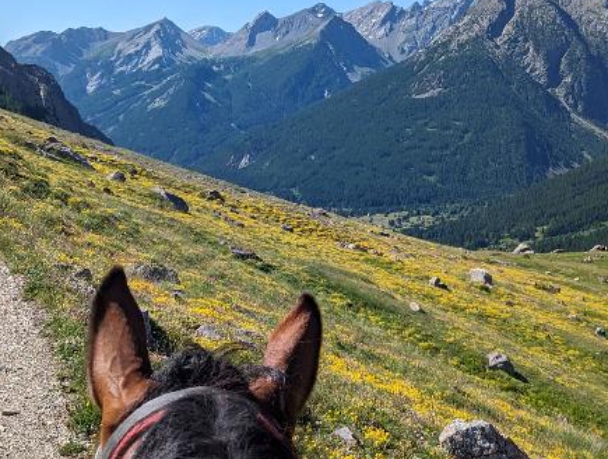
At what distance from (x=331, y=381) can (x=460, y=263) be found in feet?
197

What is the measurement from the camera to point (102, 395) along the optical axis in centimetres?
320

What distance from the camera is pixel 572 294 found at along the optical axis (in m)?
63.8

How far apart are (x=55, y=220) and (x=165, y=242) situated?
731 centimetres

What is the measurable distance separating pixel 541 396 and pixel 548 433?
579cm

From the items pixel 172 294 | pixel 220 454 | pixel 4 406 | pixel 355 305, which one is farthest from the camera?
pixel 355 305

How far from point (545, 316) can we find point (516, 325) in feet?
23.4

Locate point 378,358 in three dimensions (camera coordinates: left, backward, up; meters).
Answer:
(-2.95, -22.61, -5.16)

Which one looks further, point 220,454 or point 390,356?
point 390,356

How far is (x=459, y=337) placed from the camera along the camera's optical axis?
103 ft

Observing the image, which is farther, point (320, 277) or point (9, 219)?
point (320, 277)

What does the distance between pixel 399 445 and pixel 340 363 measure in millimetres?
6453

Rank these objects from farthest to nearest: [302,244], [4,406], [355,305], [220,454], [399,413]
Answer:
[302,244]
[355,305]
[399,413]
[4,406]
[220,454]

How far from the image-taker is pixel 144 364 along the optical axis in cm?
323

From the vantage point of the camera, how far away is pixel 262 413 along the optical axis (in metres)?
2.79

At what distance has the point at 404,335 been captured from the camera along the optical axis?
31.0 m

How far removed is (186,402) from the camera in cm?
258

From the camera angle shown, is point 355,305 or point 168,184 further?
point 168,184

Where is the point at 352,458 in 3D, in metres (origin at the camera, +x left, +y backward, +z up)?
(-0.97, -11.30, -4.54)

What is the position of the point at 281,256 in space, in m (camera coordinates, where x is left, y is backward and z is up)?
(1.74, -43.24, -2.10)

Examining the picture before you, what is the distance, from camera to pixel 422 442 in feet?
44.6

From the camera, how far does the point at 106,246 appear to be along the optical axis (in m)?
25.7

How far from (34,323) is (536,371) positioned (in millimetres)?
24496
